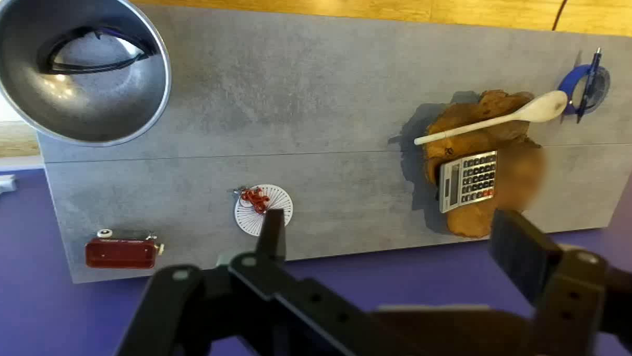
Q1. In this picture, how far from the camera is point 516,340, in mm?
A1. Looks like 84 millimeters.

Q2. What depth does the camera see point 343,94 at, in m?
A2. Approximately 0.654 meters.

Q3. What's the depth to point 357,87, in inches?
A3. It's 25.8 inches away.

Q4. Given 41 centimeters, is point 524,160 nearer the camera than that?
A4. No

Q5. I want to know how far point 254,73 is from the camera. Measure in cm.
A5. It's 60.2 centimeters away.

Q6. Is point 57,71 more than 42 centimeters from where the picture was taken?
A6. Yes

